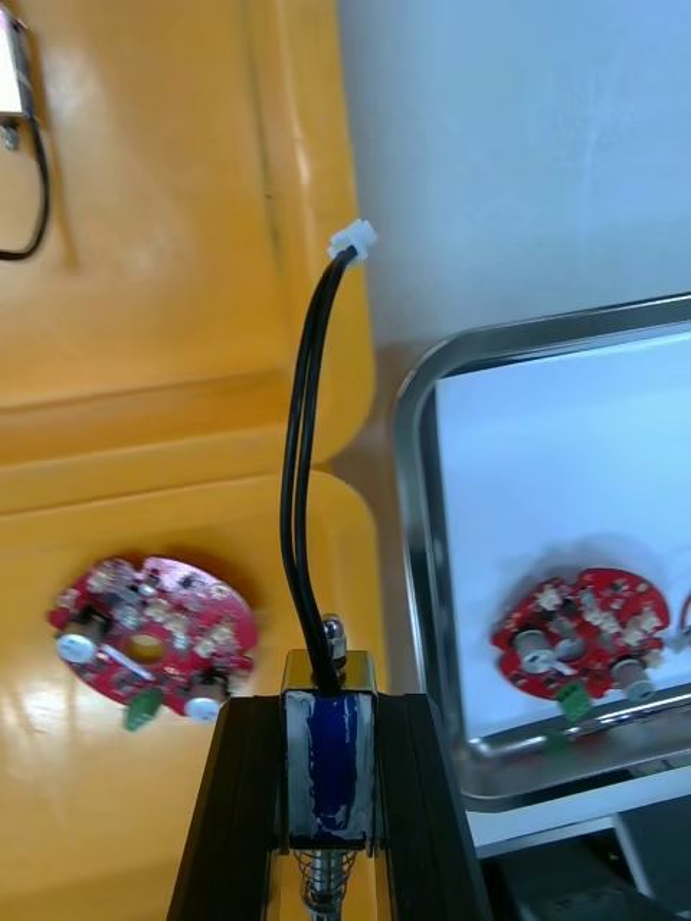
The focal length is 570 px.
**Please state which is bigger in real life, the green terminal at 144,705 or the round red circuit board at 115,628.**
The round red circuit board

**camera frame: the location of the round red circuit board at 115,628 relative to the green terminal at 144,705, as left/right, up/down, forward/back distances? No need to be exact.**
1 cm left, then 4 cm up, then 1 cm back

